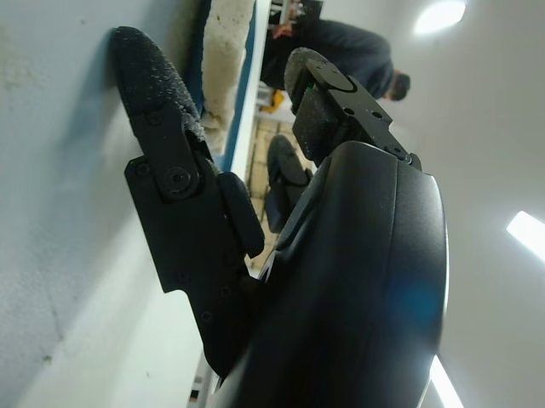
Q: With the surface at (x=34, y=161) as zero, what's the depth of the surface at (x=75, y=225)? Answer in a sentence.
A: Taking the surface at (x=34, y=161) as the reference, the surface at (x=75, y=225) is farther away by 2.2 cm.
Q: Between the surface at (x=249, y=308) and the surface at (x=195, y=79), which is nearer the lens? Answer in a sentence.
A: The surface at (x=195, y=79) and the surface at (x=249, y=308) differ in depth, and the closer of them is the surface at (x=249, y=308).
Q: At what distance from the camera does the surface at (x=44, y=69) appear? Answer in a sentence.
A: The camera sees the surface at (x=44, y=69) at a depth of 6.6 cm.
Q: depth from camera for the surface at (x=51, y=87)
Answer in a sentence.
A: Relative to the camera, the surface at (x=51, y=87) sits at a depth of 6.9 cm.
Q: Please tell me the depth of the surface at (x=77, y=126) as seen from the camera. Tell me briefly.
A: The surface at (x=77, y=126) sits 8.2 cm from the camera.
